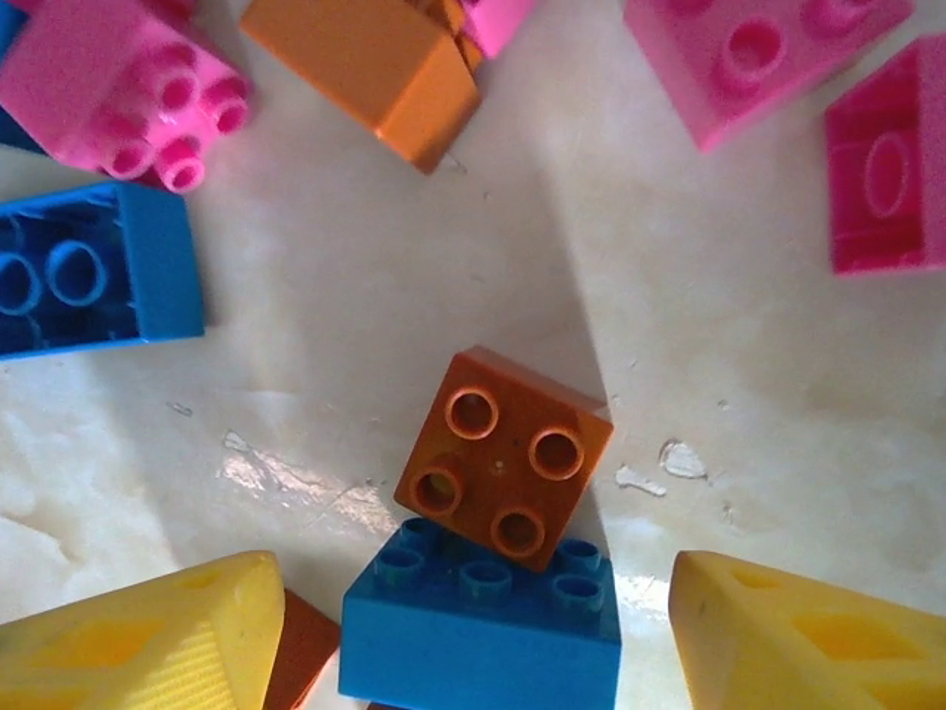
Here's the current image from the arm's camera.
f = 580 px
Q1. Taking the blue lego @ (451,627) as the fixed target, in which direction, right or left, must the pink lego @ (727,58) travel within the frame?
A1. left

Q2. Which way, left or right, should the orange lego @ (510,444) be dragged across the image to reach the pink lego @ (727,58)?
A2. right

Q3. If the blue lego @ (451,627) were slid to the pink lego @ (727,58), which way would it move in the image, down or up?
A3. up

